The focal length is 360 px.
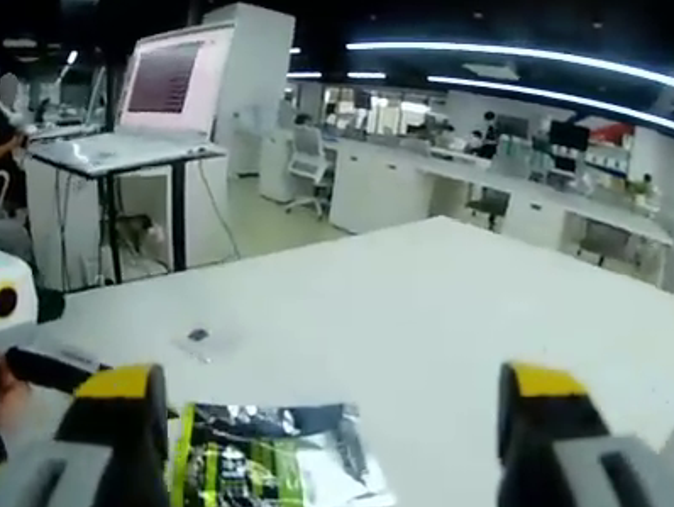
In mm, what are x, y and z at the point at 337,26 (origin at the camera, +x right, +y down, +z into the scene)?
(30, -3316, 4480)

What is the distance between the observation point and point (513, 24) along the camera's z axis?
311.7 cm

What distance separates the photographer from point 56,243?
1432 millimetres

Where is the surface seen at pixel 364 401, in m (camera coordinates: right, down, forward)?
(0.029, 0.150, 0.340)

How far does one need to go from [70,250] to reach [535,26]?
15.380 ft

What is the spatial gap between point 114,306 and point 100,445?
1.391ft

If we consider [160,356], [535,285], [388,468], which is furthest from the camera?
[535,285]

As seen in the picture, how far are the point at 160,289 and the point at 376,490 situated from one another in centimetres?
39.6

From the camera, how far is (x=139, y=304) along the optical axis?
0.43 metres

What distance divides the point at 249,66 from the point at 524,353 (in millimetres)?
4649

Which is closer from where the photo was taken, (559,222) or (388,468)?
(388,468)

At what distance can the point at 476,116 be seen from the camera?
445.5 cm

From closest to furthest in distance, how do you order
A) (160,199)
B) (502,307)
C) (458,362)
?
(458,362) < (502,307) < (160,199)

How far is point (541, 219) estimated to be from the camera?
206.5cm

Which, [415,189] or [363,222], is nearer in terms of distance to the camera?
[415,189]

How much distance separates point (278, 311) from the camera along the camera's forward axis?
484 millimetres

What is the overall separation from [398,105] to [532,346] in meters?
4.58

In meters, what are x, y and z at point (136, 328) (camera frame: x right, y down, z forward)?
(-0.242, 0.096, 0.380)

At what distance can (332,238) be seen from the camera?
309.1 centimetres

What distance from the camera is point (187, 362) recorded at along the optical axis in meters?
0.35

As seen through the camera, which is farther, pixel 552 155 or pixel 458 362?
pixel 552 155

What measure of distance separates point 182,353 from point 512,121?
201.91 inches

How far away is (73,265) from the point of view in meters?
1.53
